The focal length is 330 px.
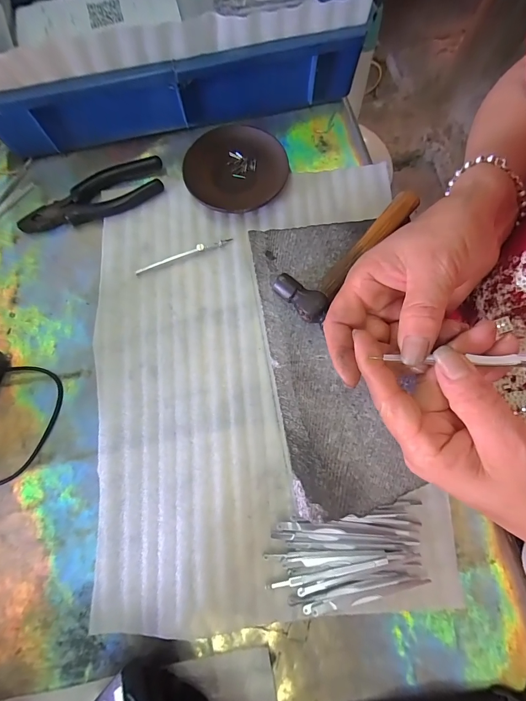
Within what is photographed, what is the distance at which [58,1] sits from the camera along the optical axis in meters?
0.449

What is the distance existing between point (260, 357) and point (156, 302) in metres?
0.126

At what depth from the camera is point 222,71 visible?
0.333m

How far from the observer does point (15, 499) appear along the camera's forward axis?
30.1 centimetres

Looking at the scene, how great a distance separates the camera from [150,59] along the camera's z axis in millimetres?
320

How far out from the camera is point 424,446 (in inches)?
7.03

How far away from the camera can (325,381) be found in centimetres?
26.8

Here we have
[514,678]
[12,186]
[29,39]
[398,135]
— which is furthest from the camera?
[398,135]

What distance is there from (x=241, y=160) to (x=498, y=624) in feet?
1.692

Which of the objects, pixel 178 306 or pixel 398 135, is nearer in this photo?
pixel 178 306

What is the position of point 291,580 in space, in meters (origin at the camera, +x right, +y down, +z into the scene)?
(0.024, 0.194, 0.278)

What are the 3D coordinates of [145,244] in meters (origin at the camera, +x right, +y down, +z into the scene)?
(-0.129, -0.115, 0.360)

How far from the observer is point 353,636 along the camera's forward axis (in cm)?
27.6

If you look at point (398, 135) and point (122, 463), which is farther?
point (398, 135)

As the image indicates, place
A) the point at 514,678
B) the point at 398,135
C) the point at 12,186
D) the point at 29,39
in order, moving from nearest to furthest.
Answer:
1. the point at 514,678
2. the point at 12,186
3. the point at 29,39
4. the point at 398,135

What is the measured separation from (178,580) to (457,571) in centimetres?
24.0

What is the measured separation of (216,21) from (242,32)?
0.025 m

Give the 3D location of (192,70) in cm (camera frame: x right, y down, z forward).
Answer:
(-6.9, -27.5, 32.2)

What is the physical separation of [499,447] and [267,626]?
0.803 ft

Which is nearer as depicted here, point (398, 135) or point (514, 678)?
point (514, 678)

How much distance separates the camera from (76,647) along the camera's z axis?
0.276 meters

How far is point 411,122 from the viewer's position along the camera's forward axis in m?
1.095

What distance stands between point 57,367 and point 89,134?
267 millimetres
